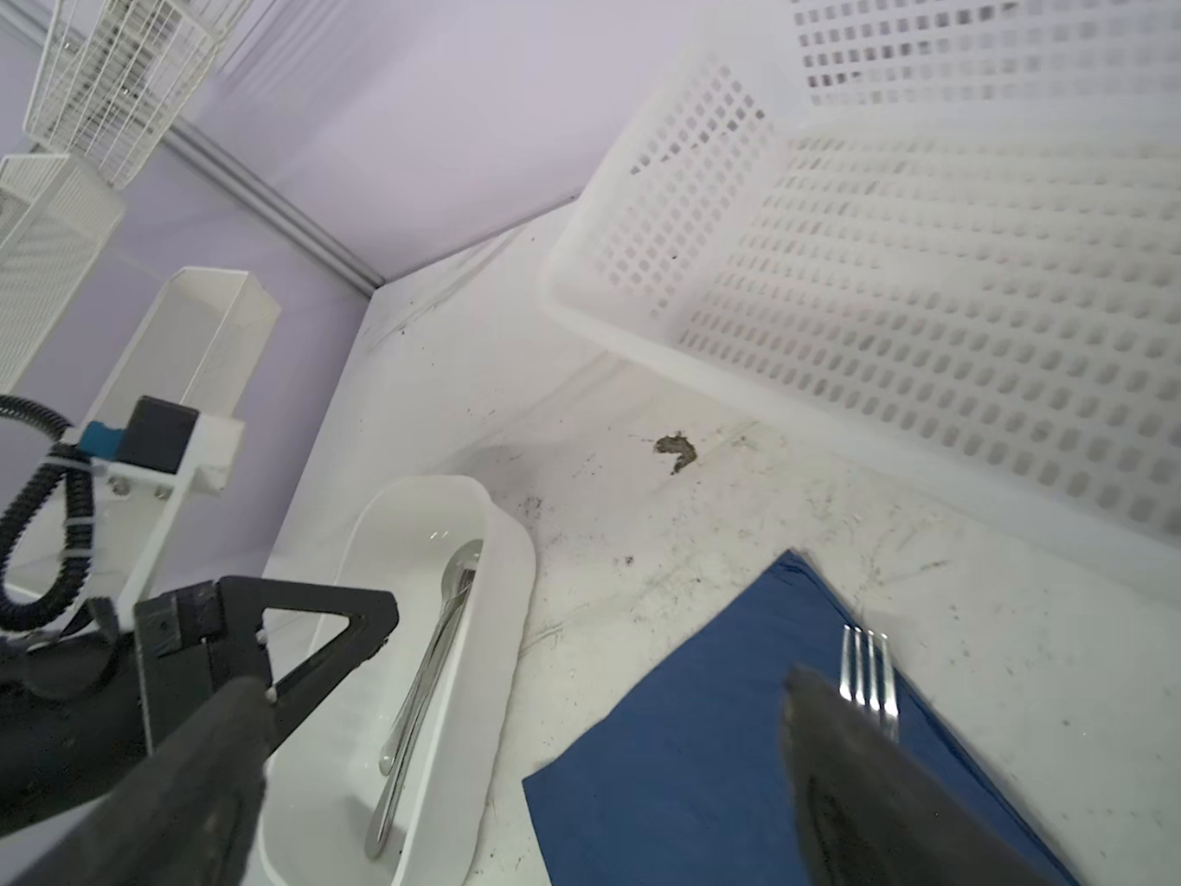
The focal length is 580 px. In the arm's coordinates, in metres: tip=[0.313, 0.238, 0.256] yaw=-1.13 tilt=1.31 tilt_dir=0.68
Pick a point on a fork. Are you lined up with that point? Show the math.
Fork: at (868, 665)
Where the gripper would land if lowered vertically: (920, 837)
Gap right in the picture ≈ 0.005 m, after correcting for the viewing angle (in raw pixels, the point is left of the landing spot)
Gap up in the picture ≈ 0.056 m
Picture right, in the arm's axes = (cos(yaw), sin(yaw)) = (cos(-1.13), sin(-1.13)) = (0.427, -0.904)
Picture up, in the arm's axes = (-sin(yaw), cos(yaw)) = (0.904, 0.427)
Move = gap right * picture right + gap up * picture up = 0.005 * (0.427, -0.904) + 0.056 * (0.904, 0.427) = (0.053, 0.019) m
Target = tip + move = (0.313, 0.238) + (0.053, 0.019) = (0.366, 0.257) m
Distance to move = sqrt(0.053^2 + 0.019^2) = 0.056 m
Lined up (within 0.02 m)? 0.056 >= 0.02, so no
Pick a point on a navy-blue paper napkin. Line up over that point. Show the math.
Navy-blue paper napkin: at (660, 806)
Where the gripper would land if lowered vertically: (920, 837)
Gap right in the picture ≈ -0.109 m
Gap up in the picture ≈ 0.019 m
Picture right, in the arm's axes = (cos(yaw), sin(yaw)) = (cos(-1.13), sin(-1.13)) = (0.427, -0.904)
Picture up, in the arm's axes = (-sin(yaw), cos(yaw)) = (0.904, 0.427)
Move = gap right * picture right + gap up * picture up = -0.109 * (0.427, -0.904) + 0.019 * (0.904, 0.427) = (-0.029, 0.107) m
Target = tip + move = (0.313, 0.238) + (-0.029, 0.107) = (0.284, 0.345) m
Distance to move = sqrt((-0.029)^2 + 0.107^2) = 0.111 m
Lined up before the move (within 0.02 m)? 0.111 >= 0.02, so no
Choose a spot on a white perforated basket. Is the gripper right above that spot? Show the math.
White perforated basket: at (966, 215)
Where the gripper would land if lowered vertically: (920, 837)
Gap right in the picture ≈ 0.138 m
Gap up in the picture ≈ 0.246 m
Picture right, in the arm's axes = (cos(yaw), sin(yaw)) = (cos(-1.13), sin(-1.13)) = (0.427, -0.904)
Picture up, in the arm's axes = (-sin(yaw), cos(yaw)) = (0.904, 0.427)
Move = gap right * picture right + gap up * picture up = 0.138 * (0.427, -0.904) + 0.246 * (0.904, 0.427) = (0.281, -0.020) m
Target = tip + move = (0.313, 0.238) + (0.281, -0.020) = (0.594, 0.218) m
Distance to move = sqrt(0.281^2 + (-0.020)^2) = 0.282 m
Lined up (within 0.02 m)? 0.282 >= 0.02, so no
